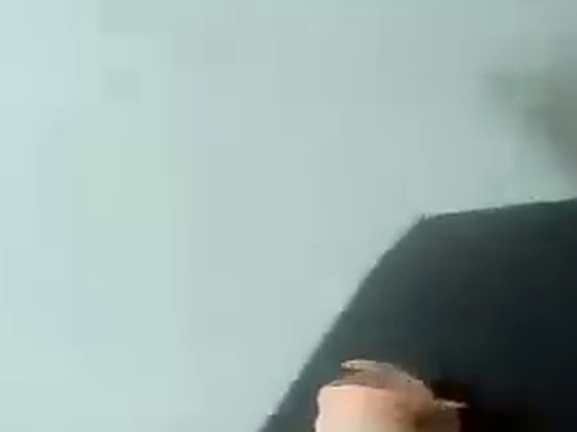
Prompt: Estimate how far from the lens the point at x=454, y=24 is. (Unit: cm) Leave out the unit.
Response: 50

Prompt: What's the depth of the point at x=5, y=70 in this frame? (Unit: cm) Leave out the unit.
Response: 45

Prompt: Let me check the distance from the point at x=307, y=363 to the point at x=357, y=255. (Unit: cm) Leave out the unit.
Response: 13

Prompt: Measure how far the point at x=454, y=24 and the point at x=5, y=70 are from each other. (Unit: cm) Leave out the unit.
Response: 55

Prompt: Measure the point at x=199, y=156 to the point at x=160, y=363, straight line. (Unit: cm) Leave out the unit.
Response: 23

